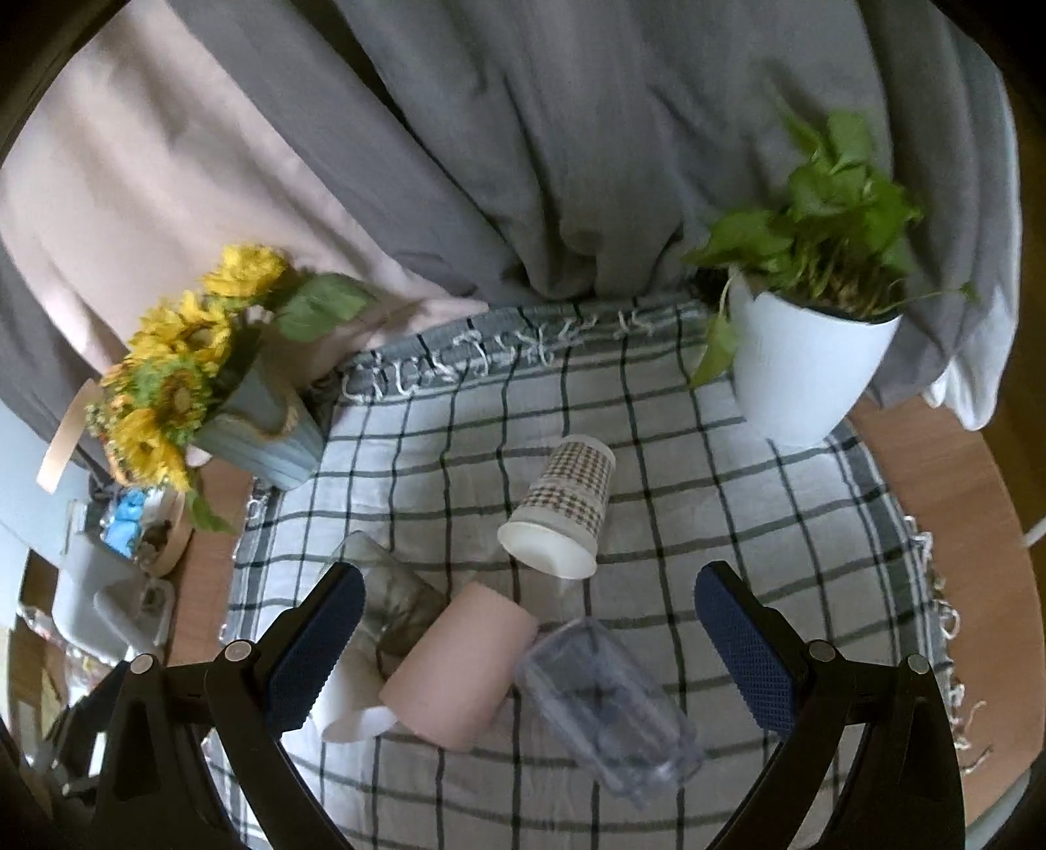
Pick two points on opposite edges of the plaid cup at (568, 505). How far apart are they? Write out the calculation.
True size ≈ 5.8 cm
Opposite edges: (524, 497), (605, 513)
Apparent size = √((605 - 524)² + (513 - 497)²) = 83 px
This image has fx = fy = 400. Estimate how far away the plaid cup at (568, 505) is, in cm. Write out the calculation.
Depth = focal length × true size / apparent size = 400 × 5.8 / 83 = 28.0 cm
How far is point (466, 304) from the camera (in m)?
0.454
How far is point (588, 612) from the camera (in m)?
0.277
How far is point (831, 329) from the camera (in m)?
0.183
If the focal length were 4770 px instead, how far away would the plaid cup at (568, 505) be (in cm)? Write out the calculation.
Depth = focal length × true size / apparent size = 4770 × 5.8 / 83 = 333.3 cm
